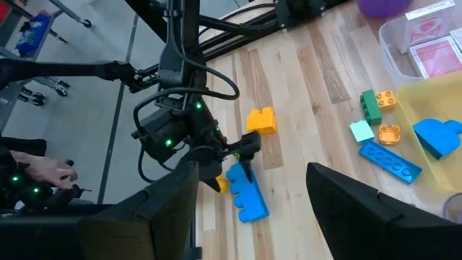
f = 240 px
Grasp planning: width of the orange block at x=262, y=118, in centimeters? 6.9 centimeters
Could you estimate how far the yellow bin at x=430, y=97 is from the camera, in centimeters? 42.5 centimeters
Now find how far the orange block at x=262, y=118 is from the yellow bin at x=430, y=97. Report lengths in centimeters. 32.1 centimeters
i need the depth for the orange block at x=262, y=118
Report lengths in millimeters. 555 millimeters
